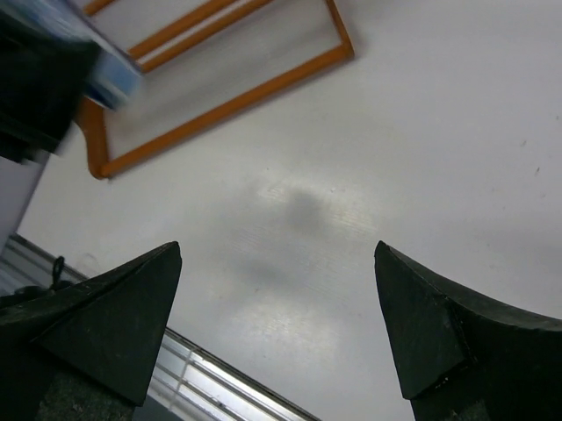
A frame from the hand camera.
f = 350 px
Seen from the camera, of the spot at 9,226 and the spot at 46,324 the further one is the spot at 9,226.
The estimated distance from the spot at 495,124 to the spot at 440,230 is 148 millimetres.
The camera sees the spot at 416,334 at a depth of 99 millimetres.
